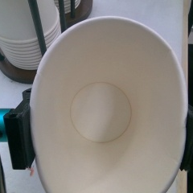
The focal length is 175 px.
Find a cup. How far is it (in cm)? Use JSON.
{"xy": [106, 117], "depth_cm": 14.6}
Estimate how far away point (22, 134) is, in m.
0.07
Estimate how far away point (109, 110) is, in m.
0.15
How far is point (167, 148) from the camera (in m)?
0.08
